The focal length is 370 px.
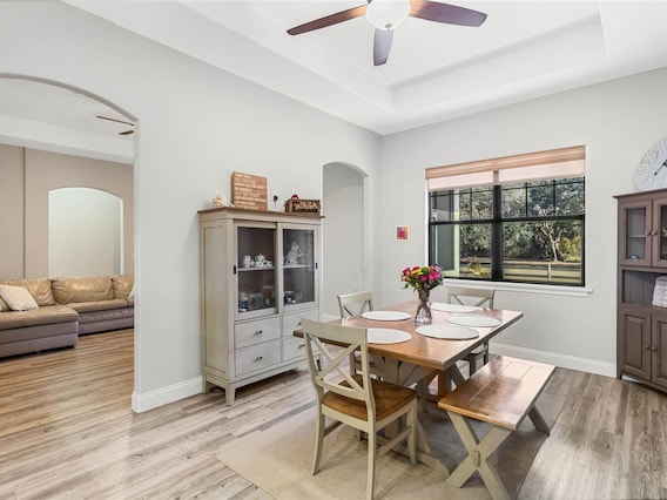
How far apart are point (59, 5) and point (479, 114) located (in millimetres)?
4109

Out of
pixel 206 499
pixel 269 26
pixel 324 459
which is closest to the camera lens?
pixel 206 499

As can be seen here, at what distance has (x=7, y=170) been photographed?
17.8 feet

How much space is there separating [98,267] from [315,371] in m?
6.83

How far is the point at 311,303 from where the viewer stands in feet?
12.4

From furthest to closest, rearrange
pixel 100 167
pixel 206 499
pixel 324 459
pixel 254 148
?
pixel 100 167
pixel 254 148
pixel 324 459
pixel 206 499

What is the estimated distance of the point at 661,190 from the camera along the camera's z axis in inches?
122

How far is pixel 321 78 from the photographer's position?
12.0ft

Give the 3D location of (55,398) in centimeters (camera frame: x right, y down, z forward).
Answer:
(-236, 126, 313)

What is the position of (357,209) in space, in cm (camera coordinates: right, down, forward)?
(37, -61, 564)

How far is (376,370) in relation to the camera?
2.62 metres

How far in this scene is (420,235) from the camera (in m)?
4.98

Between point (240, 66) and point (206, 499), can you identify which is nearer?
point (206, 499)

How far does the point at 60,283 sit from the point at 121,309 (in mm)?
935

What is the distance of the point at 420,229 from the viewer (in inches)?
196

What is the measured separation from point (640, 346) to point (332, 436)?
9.29 feet

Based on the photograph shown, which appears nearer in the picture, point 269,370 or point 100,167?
point 269,370

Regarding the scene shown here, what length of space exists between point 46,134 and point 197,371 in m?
4.56

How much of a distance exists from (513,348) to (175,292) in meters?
3.64

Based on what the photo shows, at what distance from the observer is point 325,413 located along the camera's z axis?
211 cm

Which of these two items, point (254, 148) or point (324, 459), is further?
point (254, 148)

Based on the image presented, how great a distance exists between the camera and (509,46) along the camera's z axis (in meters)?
3.61

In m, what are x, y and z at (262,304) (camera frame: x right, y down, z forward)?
(-0.65, 0.50, 3.37)
